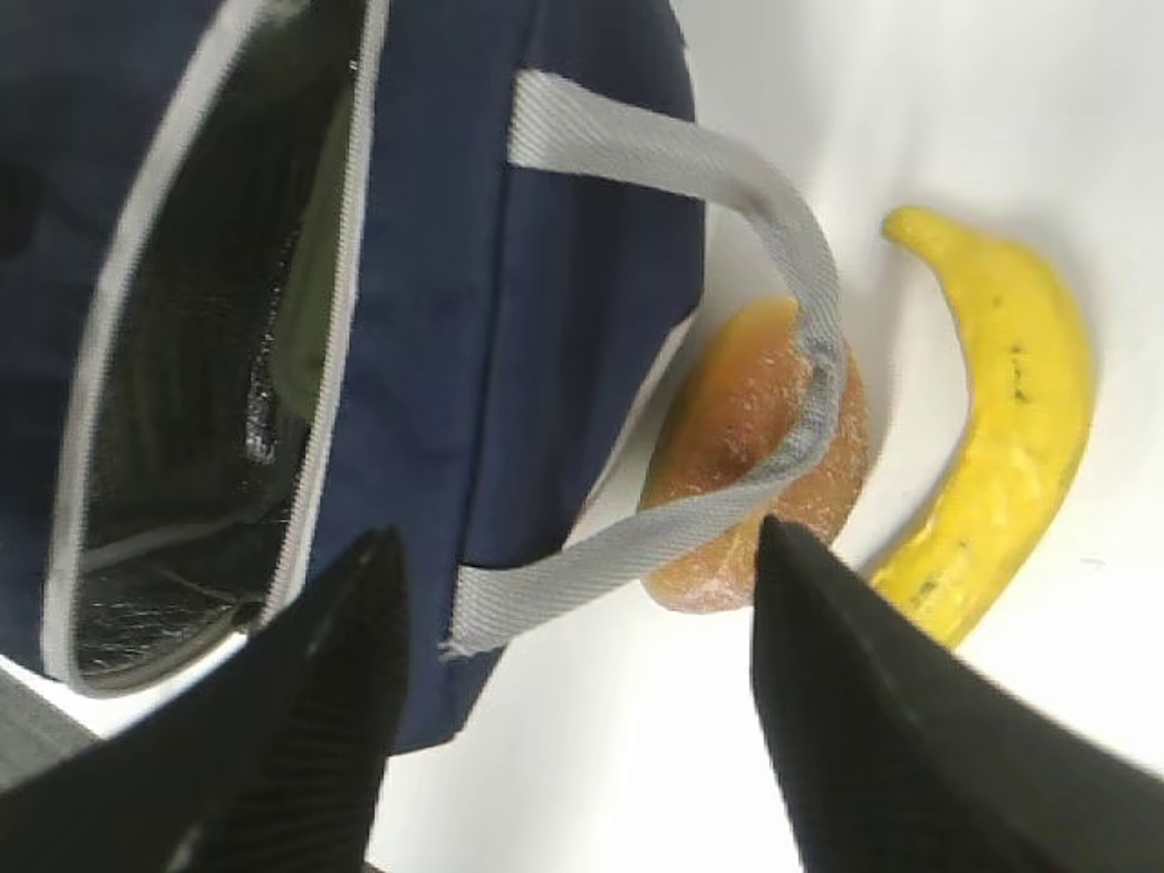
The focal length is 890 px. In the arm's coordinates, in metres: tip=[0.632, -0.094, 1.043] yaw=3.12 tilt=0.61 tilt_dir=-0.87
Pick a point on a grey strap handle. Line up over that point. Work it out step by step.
Grey strap handle: pixel (813, 291)
Where the gripper would land: (809, 486)
Offset right in the image ~ 0.010 m
Offset up in the image ~ 0.058 m
Image right, in the arm's axes = (cos(yaw), sin(yaw)) = (cos(3.12), sin(3.12)) = (-1.000, 0.022)
Image up, in the arm's axes = (-sin(yaw), cos(yaw)) = (-0.022, -1.000)
Move = offset right * image right + offset up * image up = 0.010 * (-1.000, 0.022) + 0.058 * (-0.022, -1.000) = (-0.011, -0.058) m
Goal = tip + move = (0.632, -0.094) + (-0.011, -0.058) = (0.621, -0.152) m
Distance to move = sqrt((-0.011)**2 + (-0.058)**2) = 0.059 m
Lined up already (within 0.02 m)? 0.059 >= 0.02, so no
